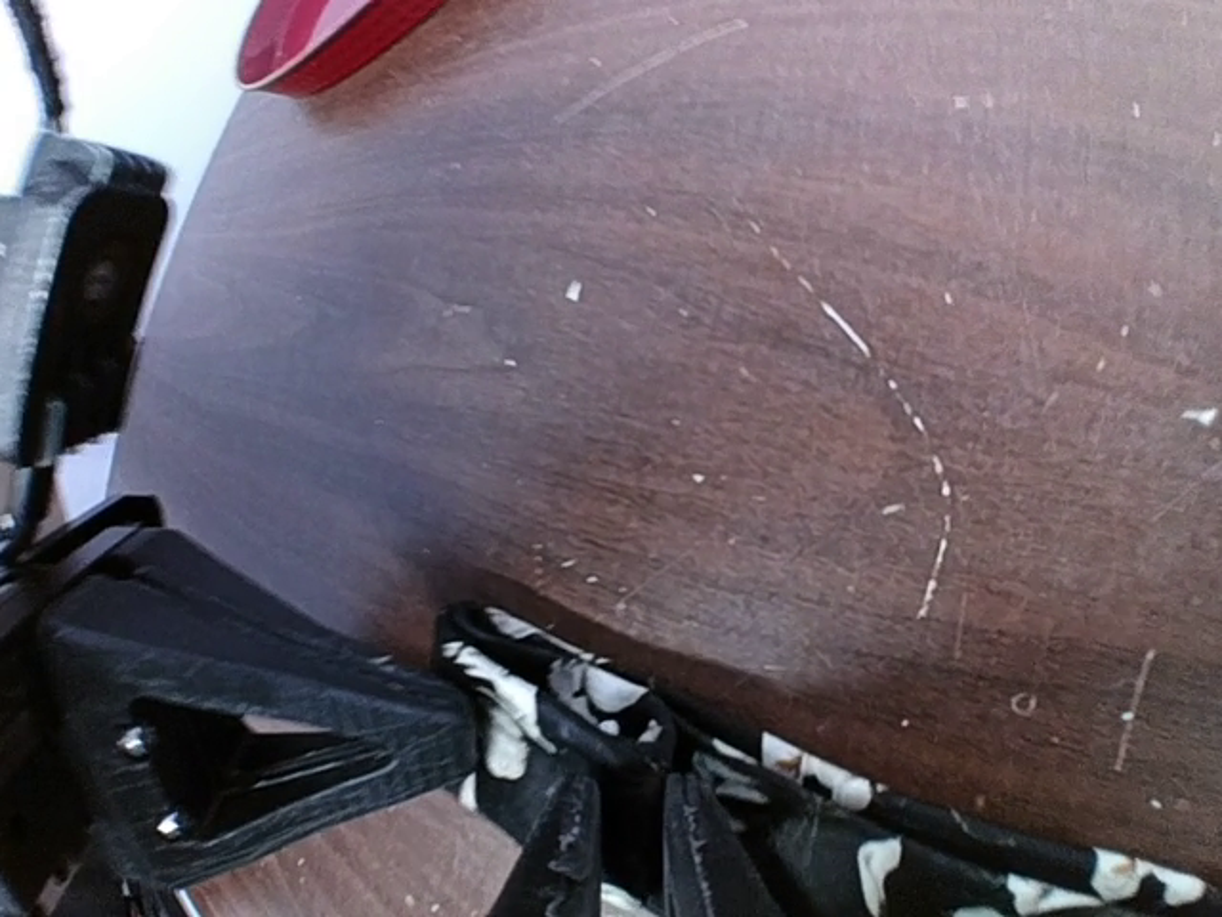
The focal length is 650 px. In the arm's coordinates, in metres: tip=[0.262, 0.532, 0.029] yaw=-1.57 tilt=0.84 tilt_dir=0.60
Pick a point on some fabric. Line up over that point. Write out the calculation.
Fabric: at (837, 845)
Where the gripper would land: (630, 803)
Gap right in the image ≈ 0.032 m
Gap up in the image ≈ -0.005 m
Image right, in the arm's axes = (cos(yaw), sin(yaw)) = (cos(-1.57), sin(-1.57)) = (0.001, -1.000)
Image up, in the arm's axes = (-sin(yaw), cos(yaw)) = (1.000, 0.001)
Move = gap right × image right + gap up × image up = 0.032 × (0.001, -1.000) + (-0.005) × (1.000, 0.001) = (-0.005, -0.032) m
New position = tip + move = (0.262, 0.532) + (-0.005, -0.032) = (0.257, 0.500) m
Length of the move = √((-0.005)² + (-0.032)²) = 0.032 m
Lined up to begin with (within 0.02 m)? 0.032 ≥ 0.02, so no
